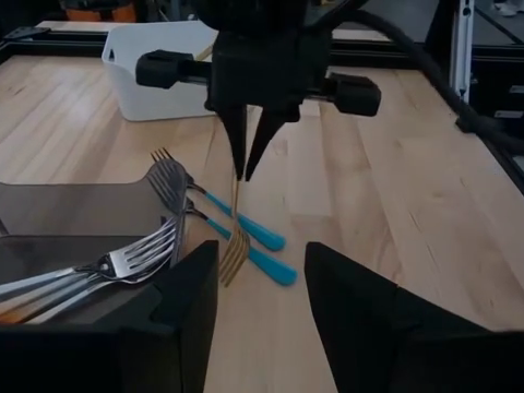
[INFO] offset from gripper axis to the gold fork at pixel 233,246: 1.2 centimeters to the left, 8.7 centimeters down.
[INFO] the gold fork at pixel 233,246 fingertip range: 20.1 centimeters.
